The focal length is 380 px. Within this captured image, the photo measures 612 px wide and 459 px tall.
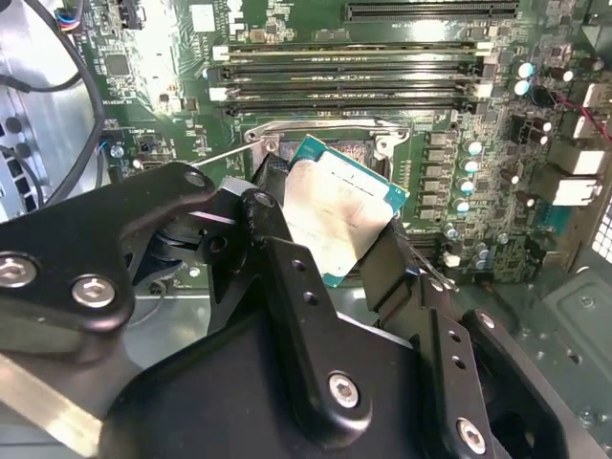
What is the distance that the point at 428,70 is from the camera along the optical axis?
0.716ft

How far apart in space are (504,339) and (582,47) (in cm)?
19.7

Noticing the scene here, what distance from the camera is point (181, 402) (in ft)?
0.189

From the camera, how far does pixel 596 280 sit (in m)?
0.223

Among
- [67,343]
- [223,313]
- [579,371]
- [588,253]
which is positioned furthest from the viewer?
[588,253]

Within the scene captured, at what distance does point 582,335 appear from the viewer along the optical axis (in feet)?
0.688

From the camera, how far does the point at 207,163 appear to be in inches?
9.75

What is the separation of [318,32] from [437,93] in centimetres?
7.8

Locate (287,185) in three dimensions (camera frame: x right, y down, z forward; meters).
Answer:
(-0.006, -0.015, 0.140)

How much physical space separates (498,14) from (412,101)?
6.1cm

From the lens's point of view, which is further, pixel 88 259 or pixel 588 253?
pixel 588 253

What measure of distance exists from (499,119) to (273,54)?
14.4 cm

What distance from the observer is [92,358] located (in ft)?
0.202

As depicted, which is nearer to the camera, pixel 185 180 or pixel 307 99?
pixel 185 180

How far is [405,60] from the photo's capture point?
0.216 metres

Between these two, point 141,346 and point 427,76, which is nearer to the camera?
point 427,76

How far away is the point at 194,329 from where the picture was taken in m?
0.261

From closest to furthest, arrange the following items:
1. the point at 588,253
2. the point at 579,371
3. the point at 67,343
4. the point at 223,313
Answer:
the point at 67,343
the point at 223,313
the point at 579,371
the point at 588,253

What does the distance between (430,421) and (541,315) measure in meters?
0.213

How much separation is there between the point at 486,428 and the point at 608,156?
215mm

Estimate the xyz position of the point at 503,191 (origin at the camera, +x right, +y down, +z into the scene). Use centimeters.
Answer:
(13.6, -2.4, 25.7)

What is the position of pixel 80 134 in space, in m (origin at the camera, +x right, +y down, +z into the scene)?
(-0.150, -0.062, 0.251)

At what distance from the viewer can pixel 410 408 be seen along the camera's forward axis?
7.7 centimetres
